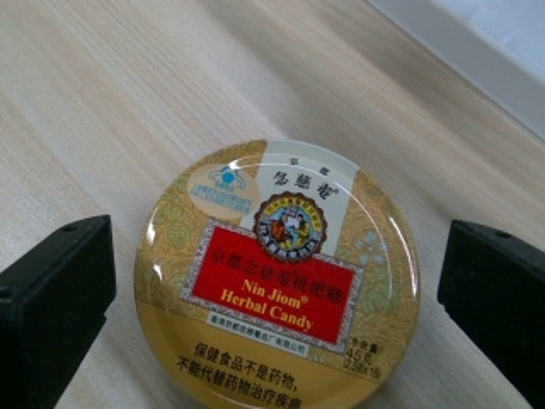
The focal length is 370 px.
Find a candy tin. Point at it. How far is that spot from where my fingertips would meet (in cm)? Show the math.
Where the fingertips would meet: pixel (268, 225), depth ≈ 11.2 cm
Candy tin: pixel (276, 270), depth ≈ 9.0 cm
Forward = object depth − fingertip depth = 9.0 − 11.2 = -2.2 cm
Right of the fingertips ≈ 0.0 cm
Down from the fingertips ≈ 0.9 cm
Total distance = √(forward² + right² + down²) = √((-2.2)² + 0.0² + 0.9²) = 2.4 cm
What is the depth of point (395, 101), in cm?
12.7
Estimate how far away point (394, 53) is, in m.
0.13
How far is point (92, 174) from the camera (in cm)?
12.2
